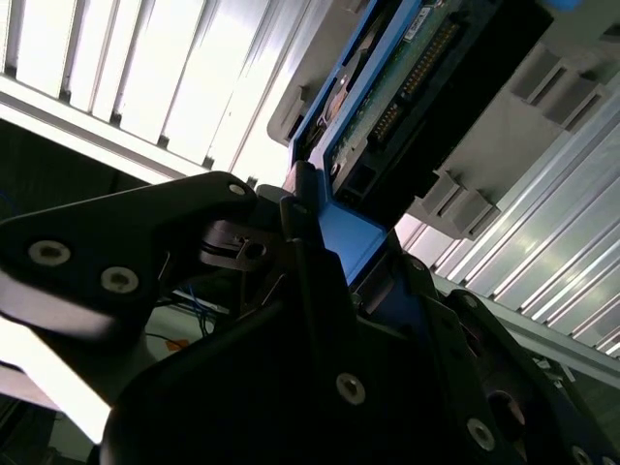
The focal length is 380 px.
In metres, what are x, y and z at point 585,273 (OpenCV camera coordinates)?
(0.281, 0.044, 0.385)

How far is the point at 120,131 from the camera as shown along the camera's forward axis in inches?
12.28

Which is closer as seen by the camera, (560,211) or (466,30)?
(466,30)

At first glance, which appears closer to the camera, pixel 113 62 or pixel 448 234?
pixel 113 62

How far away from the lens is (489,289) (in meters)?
0.396

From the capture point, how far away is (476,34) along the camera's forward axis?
0.098m

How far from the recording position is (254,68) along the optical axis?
28.7 centimetres

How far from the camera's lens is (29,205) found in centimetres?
129.3

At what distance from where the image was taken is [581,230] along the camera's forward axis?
14.12 inches

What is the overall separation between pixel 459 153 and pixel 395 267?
0.738 feet

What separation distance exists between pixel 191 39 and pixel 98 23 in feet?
0.217

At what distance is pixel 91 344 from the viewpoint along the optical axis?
67 mm

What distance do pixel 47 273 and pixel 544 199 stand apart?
38.0 centimetres

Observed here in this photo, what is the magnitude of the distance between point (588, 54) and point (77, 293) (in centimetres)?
34.8

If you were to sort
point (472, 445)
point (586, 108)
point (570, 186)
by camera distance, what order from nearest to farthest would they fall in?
point (472, 445) → point (586, 108) → point (570, 186)

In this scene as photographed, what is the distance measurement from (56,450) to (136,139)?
6.840 feet

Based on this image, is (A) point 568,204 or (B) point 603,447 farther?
(A) point 568,204

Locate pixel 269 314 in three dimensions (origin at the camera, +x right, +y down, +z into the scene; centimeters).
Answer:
(-0.8, 1.8, 8.2)

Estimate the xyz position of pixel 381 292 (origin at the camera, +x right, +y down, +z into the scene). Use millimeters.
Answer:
(24, 20, 127)

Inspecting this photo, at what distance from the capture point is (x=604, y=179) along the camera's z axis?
33.3 cm

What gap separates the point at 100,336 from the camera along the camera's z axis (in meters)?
0.066

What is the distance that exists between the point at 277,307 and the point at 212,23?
0.844 feet

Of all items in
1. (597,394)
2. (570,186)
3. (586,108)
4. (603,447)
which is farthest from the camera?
(597,394)
